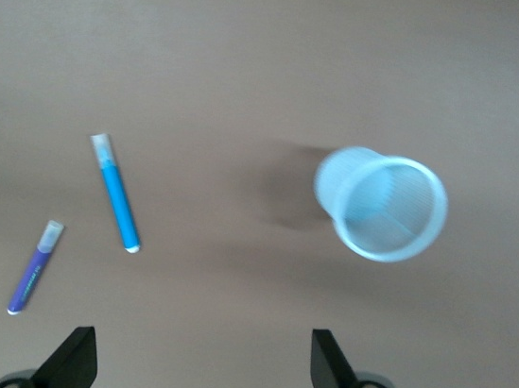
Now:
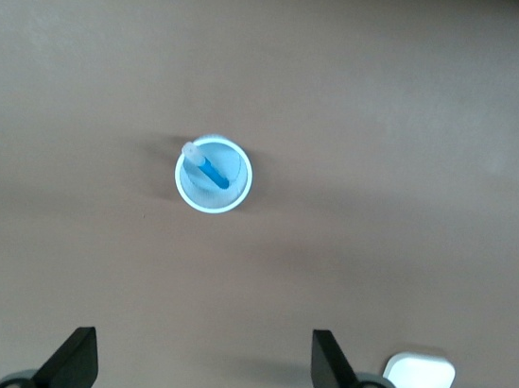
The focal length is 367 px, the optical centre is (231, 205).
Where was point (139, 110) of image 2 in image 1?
[268, 112]
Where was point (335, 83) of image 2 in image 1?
out of view
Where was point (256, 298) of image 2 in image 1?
[389, 355]
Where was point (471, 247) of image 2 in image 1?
out of view
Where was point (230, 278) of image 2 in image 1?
[359, 330]
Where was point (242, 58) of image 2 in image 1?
[414, 44]
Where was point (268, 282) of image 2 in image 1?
[406, 336]
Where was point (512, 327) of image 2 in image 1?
out of view
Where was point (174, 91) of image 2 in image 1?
[317, 87]
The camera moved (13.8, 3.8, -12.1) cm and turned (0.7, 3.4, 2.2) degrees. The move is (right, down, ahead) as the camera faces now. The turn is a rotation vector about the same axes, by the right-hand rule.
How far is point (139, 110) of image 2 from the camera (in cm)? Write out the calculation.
Same point in image 1: (268, 112)
Lens distortion: small
Corrected for the turn = (268, 112) rotated by (-0.7, -3.4, -2.2) degrees = (243, 116)
Parallax in x = 243 - 139 = 104 px
Pixels from centre = 243 - 231 = 12 px
Depth = (focal length · move right - pixels from centre · move ahead) / parallax = (367 · 13.8 - 12 · (-12.1)) / 104 = (5064.6 - (-145.2)) / 104 = 5209.8 / 104 = 50.1 cm
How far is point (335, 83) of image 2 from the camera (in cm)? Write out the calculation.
Same point in image 1: out of view, so can't triangulate
Estimated depth ≈ 50.5 cm
